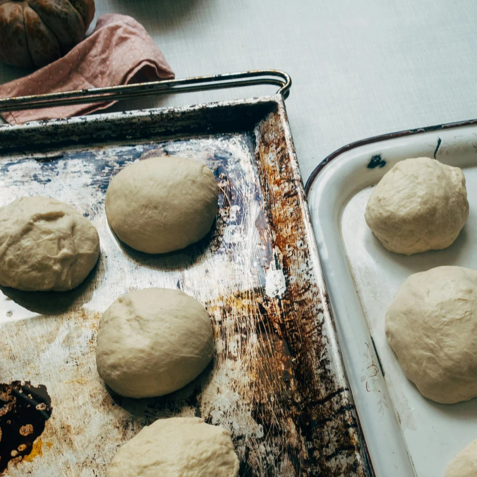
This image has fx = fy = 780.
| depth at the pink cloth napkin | 713 millimeters |
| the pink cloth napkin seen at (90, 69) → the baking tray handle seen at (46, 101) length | 127 millimeters |
